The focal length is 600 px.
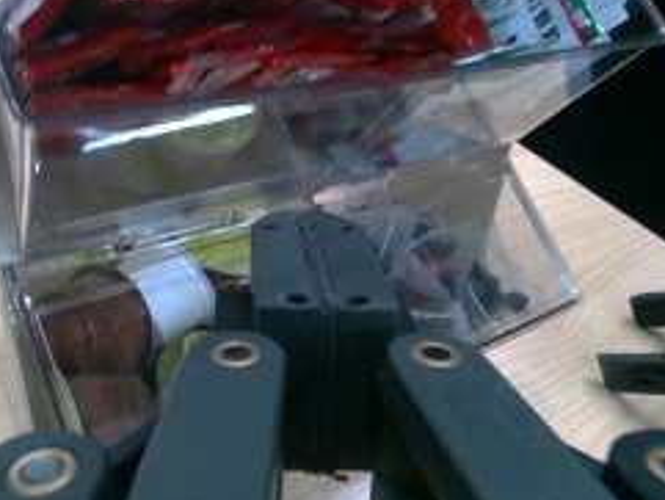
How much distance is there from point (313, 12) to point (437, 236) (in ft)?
0.66

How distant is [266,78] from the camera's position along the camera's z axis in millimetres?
140

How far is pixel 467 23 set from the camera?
177mm

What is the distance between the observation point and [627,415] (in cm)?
38.5

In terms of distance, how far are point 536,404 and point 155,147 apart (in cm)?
30.1

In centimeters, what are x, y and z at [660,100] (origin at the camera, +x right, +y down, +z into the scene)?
(68.2, -31.1, 135.1)

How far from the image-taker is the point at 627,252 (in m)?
0.53

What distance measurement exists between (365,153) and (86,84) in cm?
14.0

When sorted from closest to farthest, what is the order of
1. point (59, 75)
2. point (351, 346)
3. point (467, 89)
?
point (351, 346) < point (59, 75) < point (467, 89)

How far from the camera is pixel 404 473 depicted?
0.08m

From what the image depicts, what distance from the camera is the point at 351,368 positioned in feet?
0.29

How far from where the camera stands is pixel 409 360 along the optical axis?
7.8 cm

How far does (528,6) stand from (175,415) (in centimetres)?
24.7

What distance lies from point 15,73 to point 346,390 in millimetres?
89

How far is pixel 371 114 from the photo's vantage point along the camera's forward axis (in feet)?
0.65

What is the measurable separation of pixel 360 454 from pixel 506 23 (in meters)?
0.22

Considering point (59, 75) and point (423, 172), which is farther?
point (423, 172)

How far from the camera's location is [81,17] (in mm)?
115

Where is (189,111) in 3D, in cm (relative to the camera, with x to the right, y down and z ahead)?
(-3.5, -3.3, 14.2)

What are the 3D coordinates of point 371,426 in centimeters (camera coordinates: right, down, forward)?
(0.6, 2.7, 9.1)

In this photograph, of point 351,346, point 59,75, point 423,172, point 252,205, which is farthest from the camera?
point 423,172

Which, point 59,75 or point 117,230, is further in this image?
point 117,230

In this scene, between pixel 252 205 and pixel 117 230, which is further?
pixel 252 205
